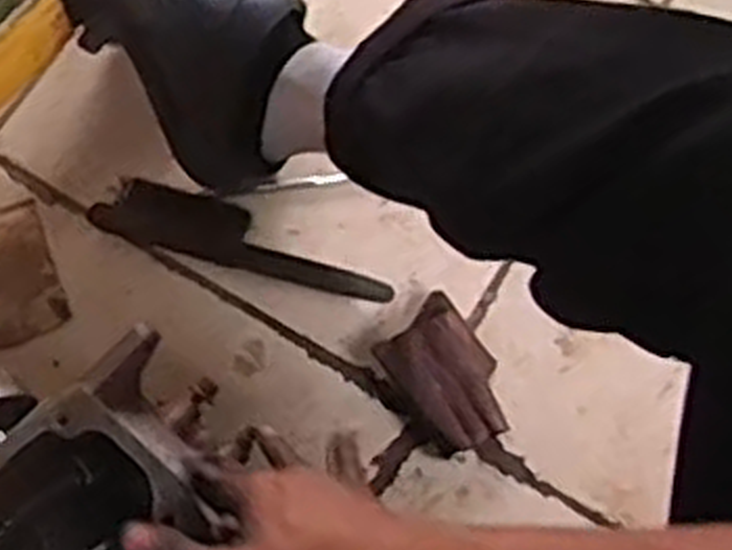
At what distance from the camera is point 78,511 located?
26.78 inches

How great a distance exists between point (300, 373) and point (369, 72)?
9.64 inches

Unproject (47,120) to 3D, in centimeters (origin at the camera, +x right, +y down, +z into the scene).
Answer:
(-25.3, -12.2, 93.4)

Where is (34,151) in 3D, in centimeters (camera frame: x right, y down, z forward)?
(-26.3, -9.7, 93.2)

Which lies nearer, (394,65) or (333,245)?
(394,65)

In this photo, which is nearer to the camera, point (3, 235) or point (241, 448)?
point (241, 448)

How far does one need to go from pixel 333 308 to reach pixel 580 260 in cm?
29.8

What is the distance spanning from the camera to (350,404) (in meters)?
0.870

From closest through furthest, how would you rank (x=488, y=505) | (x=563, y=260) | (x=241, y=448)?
(x=563, y=260), (x=241, y=448), (x=488, y=505)

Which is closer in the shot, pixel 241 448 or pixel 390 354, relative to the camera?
pixel 241 448

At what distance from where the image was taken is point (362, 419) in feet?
2.848

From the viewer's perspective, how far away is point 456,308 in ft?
2.938

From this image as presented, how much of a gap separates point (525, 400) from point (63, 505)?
36.6 centimetres

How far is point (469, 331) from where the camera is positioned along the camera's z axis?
34.87 inches

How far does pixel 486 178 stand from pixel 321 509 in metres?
0.212

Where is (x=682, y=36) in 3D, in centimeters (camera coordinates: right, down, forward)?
(15.0, -11.3, 56.3)

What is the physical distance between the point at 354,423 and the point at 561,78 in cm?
35.4

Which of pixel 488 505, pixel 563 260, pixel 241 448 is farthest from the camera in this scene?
pixel 488 505

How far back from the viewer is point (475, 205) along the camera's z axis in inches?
27.75

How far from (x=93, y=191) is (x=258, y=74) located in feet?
0.592

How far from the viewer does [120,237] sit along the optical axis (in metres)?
0.907

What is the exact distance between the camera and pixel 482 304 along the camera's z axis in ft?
2.946

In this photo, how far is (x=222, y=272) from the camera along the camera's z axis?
898mm
